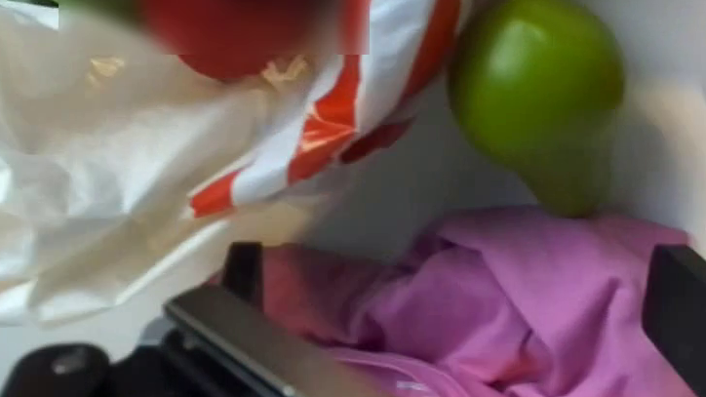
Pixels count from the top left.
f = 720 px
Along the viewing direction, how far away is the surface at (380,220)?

Around 35.5 centimeters.

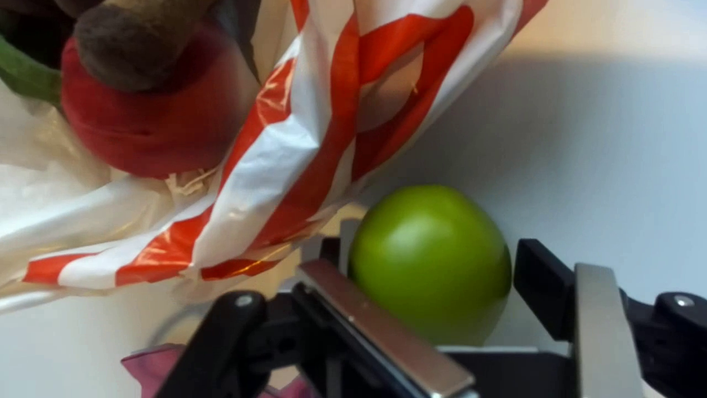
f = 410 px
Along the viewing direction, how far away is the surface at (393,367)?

Around 7.9 centimeters.

